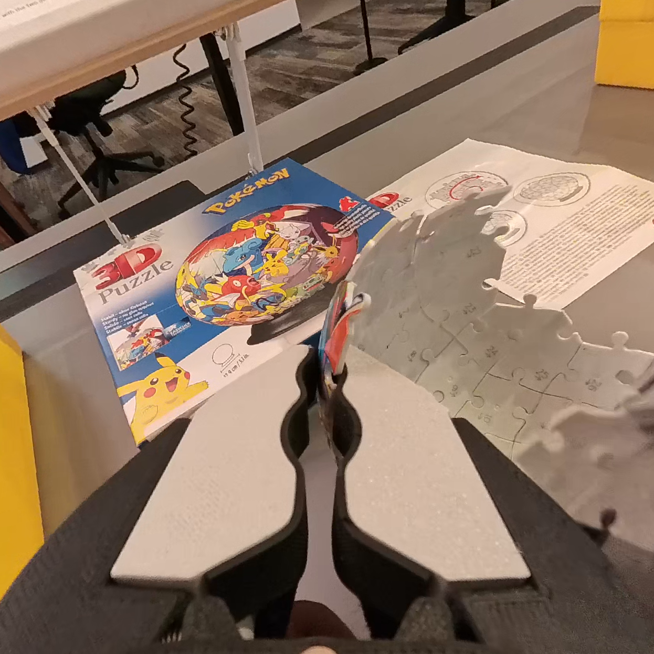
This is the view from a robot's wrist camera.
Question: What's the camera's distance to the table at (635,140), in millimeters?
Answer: about 363 mm

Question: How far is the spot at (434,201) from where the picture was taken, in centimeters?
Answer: about 36.8 cm

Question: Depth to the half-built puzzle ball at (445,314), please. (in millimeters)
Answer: about 185 mm

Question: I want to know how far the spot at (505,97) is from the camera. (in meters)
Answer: about 0.487 m

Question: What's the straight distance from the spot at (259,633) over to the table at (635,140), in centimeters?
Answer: about 43.5 cm

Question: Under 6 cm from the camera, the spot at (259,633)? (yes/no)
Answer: no

